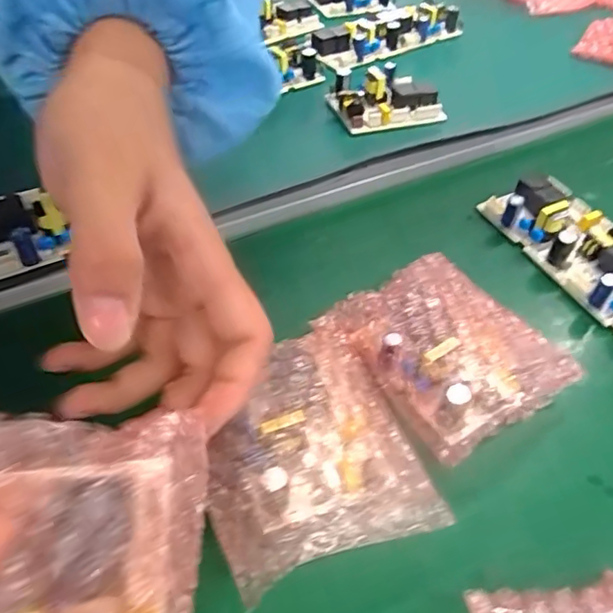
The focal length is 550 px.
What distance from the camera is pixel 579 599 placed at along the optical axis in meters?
0.186

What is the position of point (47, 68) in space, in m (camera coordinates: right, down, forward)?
(-0.111, -0.100, 0.244)

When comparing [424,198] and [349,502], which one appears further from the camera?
[424,198]

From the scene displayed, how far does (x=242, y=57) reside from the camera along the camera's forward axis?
0.253 m

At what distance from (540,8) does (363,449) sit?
58.8 cm

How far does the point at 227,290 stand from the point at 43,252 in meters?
0.161

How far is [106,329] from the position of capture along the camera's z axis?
0.171 meters

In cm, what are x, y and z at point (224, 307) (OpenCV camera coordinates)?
(-3.1, 0.1, 21.1)

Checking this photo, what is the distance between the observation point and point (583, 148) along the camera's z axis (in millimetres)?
442

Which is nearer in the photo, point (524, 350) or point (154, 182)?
point (154, 182)

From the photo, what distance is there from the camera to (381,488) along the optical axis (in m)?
0.214

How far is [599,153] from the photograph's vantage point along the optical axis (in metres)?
0.444

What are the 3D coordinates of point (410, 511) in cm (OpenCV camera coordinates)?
(4.1, 8.2, 21.1)

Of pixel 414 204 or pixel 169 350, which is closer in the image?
pixel 169 350

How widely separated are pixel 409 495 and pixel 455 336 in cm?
8.5

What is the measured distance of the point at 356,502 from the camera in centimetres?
20.5

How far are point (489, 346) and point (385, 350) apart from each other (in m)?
0.049

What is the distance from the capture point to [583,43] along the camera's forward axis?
1.780 feet

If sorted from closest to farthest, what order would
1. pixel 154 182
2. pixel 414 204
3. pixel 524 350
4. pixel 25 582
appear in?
pixel 25 582 → pixel 154 182 → pixel 524 350 → pixel 414 204

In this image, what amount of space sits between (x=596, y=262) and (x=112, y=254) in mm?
300

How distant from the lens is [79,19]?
228 millimetres

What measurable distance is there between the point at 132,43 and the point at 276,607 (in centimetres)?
23.2

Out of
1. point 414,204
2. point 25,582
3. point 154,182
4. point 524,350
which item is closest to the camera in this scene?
point 25,582
